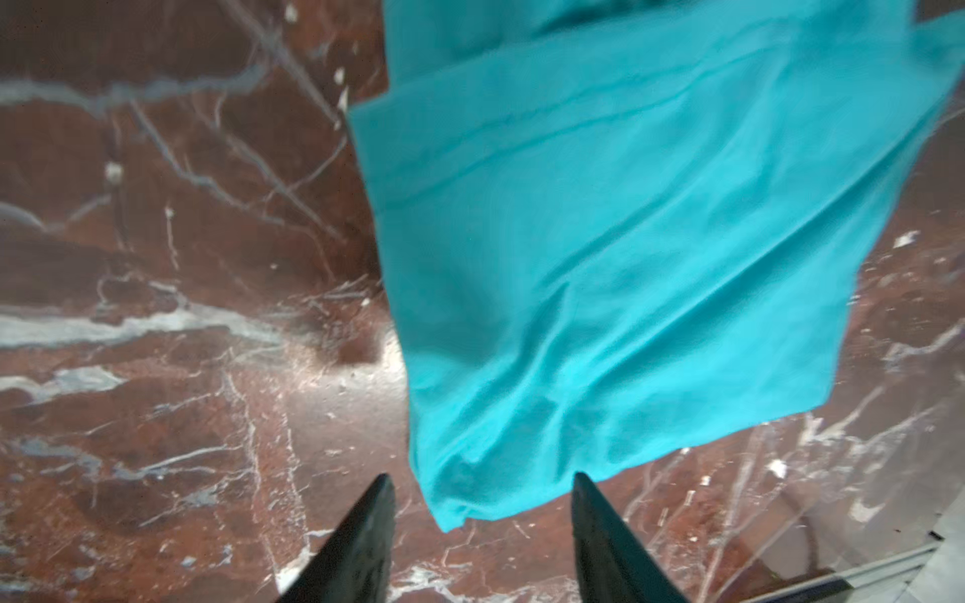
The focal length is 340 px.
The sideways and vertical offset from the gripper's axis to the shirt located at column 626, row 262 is 5.3 centimetres right and 4.5 centimetres up.
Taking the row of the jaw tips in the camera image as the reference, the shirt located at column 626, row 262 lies above it.
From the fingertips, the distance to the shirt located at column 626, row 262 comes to 8.6 centimetres.
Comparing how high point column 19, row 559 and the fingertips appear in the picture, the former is lower.
